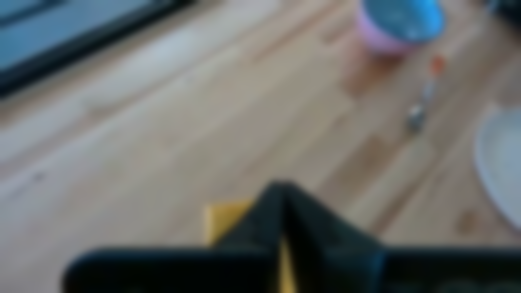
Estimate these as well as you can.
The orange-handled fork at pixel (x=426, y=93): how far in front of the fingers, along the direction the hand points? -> About 0.296 m
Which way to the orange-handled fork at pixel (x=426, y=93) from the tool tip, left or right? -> Right
